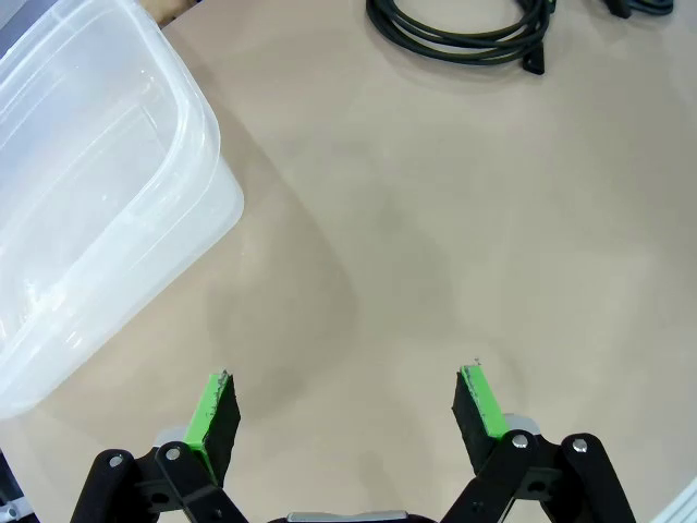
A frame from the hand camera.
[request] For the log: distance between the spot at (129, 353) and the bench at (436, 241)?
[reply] 0.232 meters
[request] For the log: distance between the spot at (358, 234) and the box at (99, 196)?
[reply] 0.206 meters
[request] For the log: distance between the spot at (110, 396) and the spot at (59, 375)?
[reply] 0.044 meters
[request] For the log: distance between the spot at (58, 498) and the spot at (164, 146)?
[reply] 0.333 meters
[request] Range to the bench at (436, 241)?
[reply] 0.244 meters
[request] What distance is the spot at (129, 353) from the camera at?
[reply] 0.257 meters
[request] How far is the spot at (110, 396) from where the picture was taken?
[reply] 0.255 meters
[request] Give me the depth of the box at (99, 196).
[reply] 0.265 meters
